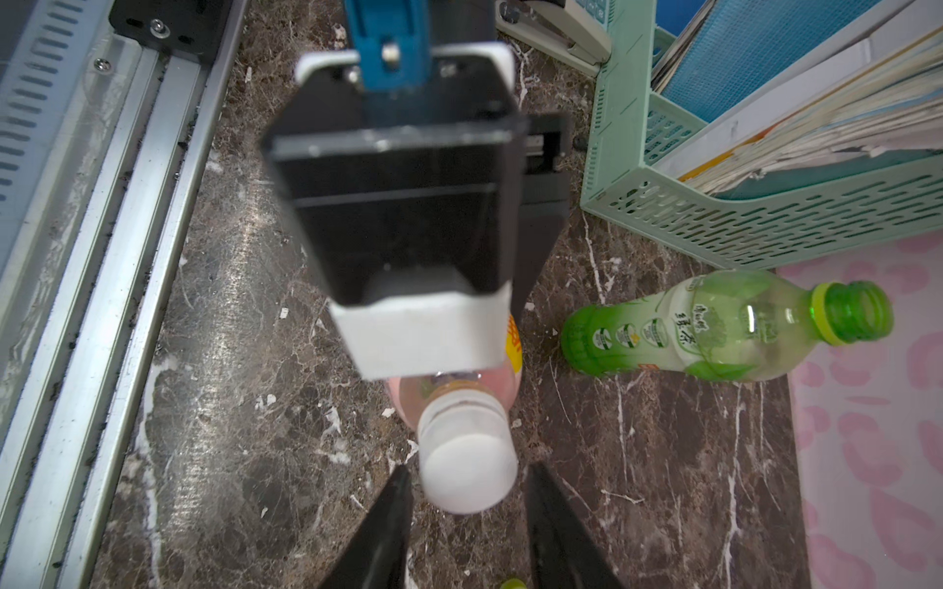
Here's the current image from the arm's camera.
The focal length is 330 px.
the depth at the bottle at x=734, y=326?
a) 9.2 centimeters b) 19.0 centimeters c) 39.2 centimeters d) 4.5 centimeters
b) 19.0 centimeters
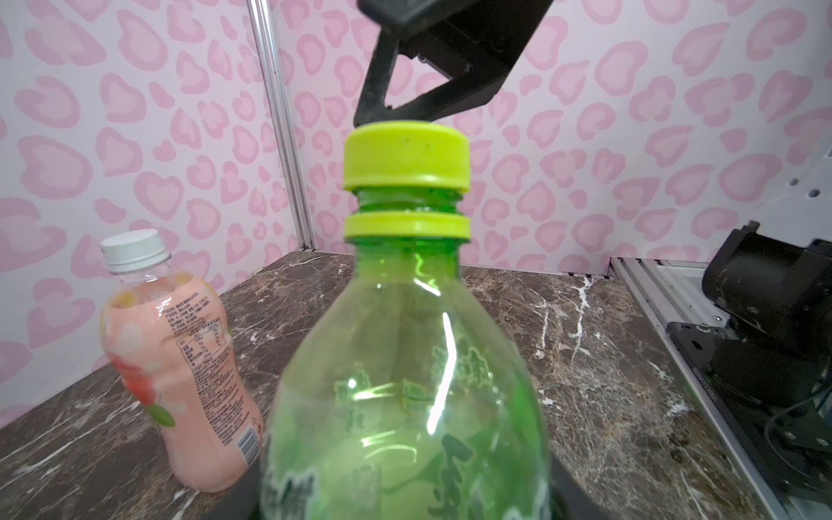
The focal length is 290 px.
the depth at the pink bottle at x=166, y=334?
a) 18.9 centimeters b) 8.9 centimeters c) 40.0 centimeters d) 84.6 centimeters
a) 18.9 centimeters
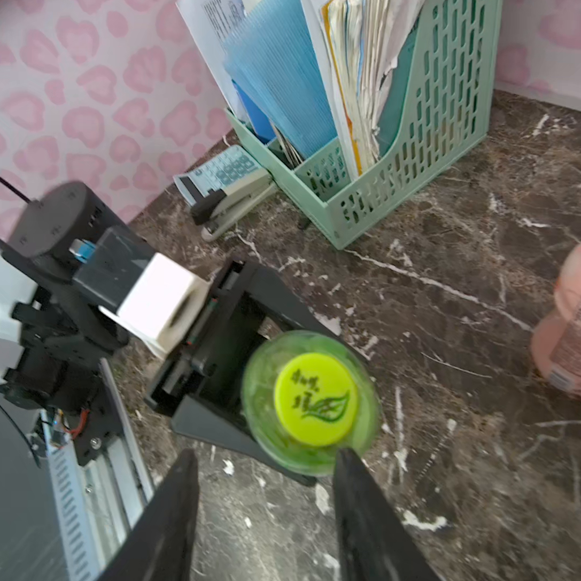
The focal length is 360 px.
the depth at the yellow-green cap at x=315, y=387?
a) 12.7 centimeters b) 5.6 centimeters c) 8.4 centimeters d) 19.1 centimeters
a) 12.7 centimeters
